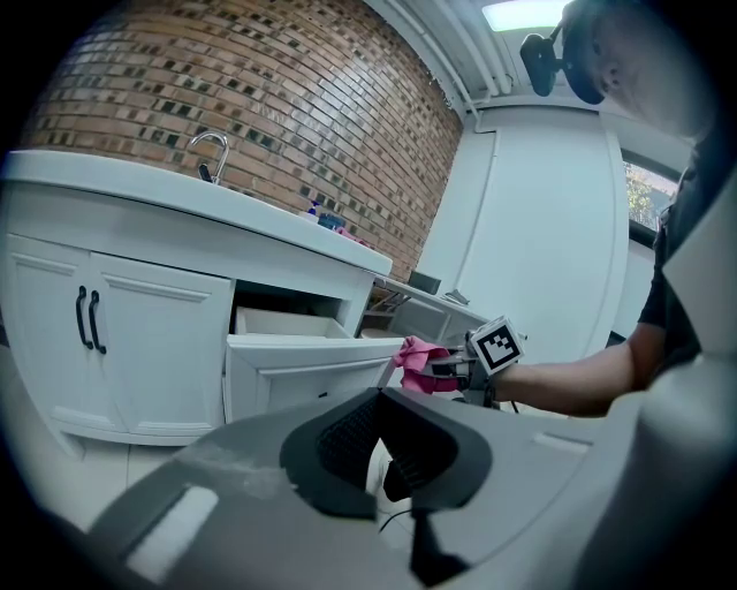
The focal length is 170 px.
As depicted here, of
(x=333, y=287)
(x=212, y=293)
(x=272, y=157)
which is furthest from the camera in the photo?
(x=272, y=157)

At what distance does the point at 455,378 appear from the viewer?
0.281 meters

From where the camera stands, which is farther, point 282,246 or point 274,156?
point 274,156

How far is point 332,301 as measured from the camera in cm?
52.5

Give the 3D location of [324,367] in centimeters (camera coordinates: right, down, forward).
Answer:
(-6.2, 9.2, 21.6)

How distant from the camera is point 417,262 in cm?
137.6

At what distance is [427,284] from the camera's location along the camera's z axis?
0.865 m

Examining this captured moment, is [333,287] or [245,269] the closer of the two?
[245,269]

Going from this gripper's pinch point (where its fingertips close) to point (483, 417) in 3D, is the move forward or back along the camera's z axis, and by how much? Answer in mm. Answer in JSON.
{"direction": "back", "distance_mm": 50}

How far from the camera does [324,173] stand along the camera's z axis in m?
0.701

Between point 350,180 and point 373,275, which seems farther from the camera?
point 350,180

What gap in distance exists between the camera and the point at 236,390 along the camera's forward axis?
0.472ft

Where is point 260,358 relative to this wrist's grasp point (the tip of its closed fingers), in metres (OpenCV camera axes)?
(-0.120, 0.010, 0.044)

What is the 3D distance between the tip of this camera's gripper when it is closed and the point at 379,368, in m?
0.213

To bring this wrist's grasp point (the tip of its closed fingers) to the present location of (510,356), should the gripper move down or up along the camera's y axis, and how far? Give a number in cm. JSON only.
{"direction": "down", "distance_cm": 3.5}

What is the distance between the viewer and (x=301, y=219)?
0.288m

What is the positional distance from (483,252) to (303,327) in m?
1.186

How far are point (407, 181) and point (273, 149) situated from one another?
81.3 centimetres

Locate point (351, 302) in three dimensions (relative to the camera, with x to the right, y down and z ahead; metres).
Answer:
(-0.054, 0.015, 0.475)

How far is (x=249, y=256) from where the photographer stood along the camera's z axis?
282mm

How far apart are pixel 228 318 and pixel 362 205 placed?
2.775 feet

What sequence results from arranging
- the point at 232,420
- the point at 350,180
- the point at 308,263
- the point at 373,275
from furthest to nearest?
the point at 350,180 → the point at 373,275 → the point at 308,263 → the point at 232,420

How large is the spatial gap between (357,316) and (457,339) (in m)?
0.620

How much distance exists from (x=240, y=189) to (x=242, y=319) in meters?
0.583

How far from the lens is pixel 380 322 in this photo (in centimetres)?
121.0

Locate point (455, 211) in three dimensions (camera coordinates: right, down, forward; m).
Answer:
(0.660, -0.675, 1.212)

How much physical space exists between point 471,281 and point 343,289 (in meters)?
0.991
